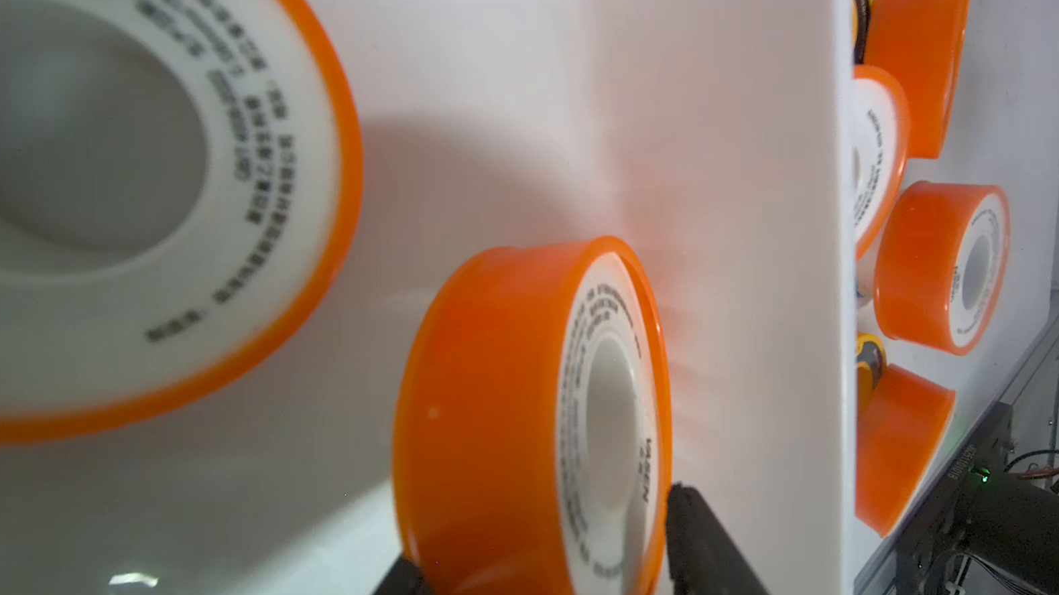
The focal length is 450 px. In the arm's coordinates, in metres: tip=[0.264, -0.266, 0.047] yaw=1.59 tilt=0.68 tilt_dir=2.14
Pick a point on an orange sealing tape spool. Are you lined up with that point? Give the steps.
Orange sealing tape spool: pixel (946, 242)
Where the gripper would land, going straight down: (512, 436)
Error right in the picture ~ 0.167 m
Error up in the picture ~ 0.044 m
Picture right, in the arm's axes = (cos(yaw), sin(yaw)) = (cos(1.59), sin(1.59)) = (-0.019, 1.000)
Picture up, in the arm's axes = (-sin(yaw), cos(yaw)) = (-1.000, -0.019)
Move = error right * picture right + error up * picture up = 0.167 * (-0.019, 1.000) + 0.044 * (-1.000, -0.019) = (-0.047, 0.166) m
Goal = tip + move = (0.264, -0.266) + (-0.047, 0.166) = (0.217, -0.100) m
Distance to move = sqrt((-0.047)**2 + 0.166**2) = 0.173 m
Lined up (within 0.02 m)? 0.173 >= 0.02, so no
